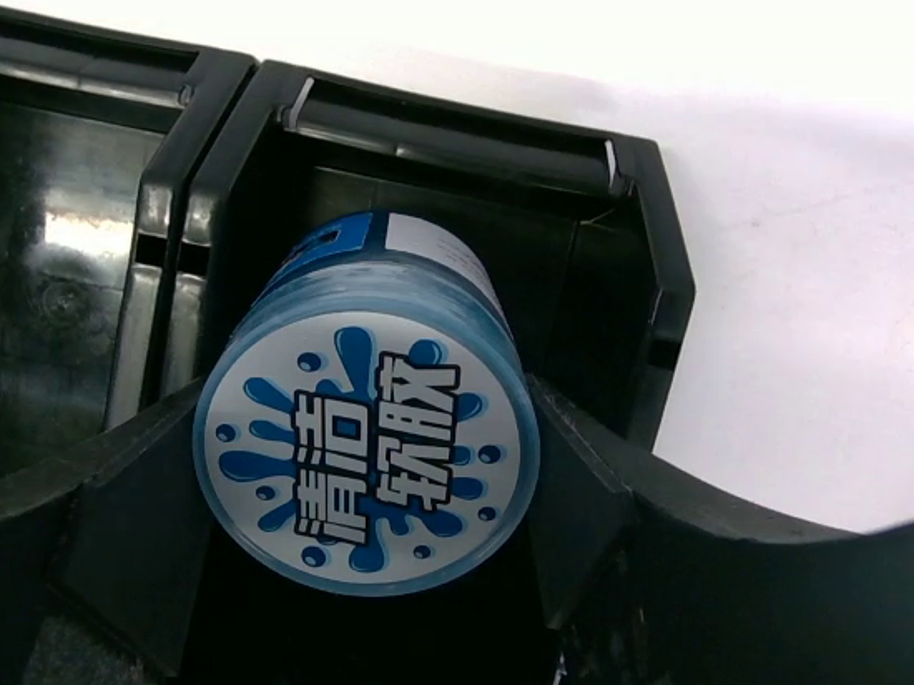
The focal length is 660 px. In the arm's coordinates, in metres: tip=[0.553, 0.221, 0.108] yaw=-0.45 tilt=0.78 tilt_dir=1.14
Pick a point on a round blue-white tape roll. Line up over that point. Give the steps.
Round blue-white tape roll: at (366, 469)
Spot straight below the gripper: (371, 389)
Offset right in the picture ≈ 0.001 m
Offset up in the picture ≈ -0.007 m
Picture right, in the arm's axes = (cos(yaw), sin(yaw)) = (cos(-0.45), sin(-0.45)) = (0.900, -0.435)
Picture up, in the arm's axes = (-sin(yaw), cos(yaw)) = (0.435, 0.900)
Move = offset right × picture right + offset up × picture up = 0.001 × (0.900, -0.435) + (-0.007) × (0.435, 0.900) = (-0.002, -0.007) m
New position = tip + move = (0.553, 0.221) + (-0.002, -0.007) = (0.551, 0.214) m
Distance to move = √((-0.002)² + (-0.007)²) = 0.007 m
Lined up before the move (within 0.02 m)? 0.007 < 0.02, so yes
